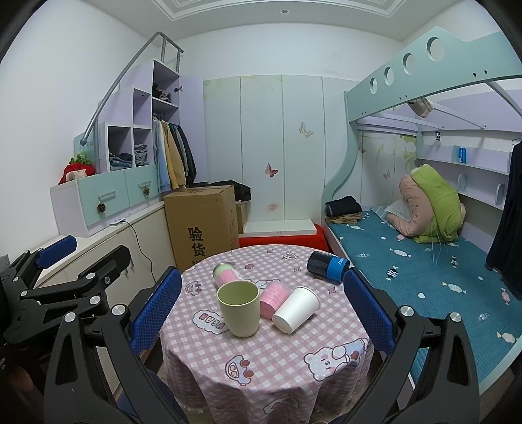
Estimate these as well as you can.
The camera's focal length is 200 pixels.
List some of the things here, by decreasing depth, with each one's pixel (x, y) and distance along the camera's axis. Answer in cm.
black hanging garment: [191, 170]; 175.6 cm
cardboard box: [242, 207]; 174.0 cm
black folded clothing: [347, 205]; 169.4 cm
cardboard box: [202, 222]; 129.6 cm
pink pillow: [420, 206]; 117.9 cm
black folded clothing: [124, 157]; 103.8 cm
blue can: [332, 267]; 49.7 cm
pink cup: [275, 293]; 41.3 cm
white paper cup: [238, 301]; 38.7 cm
white paper cup: [303, 302]; 37.0 cm

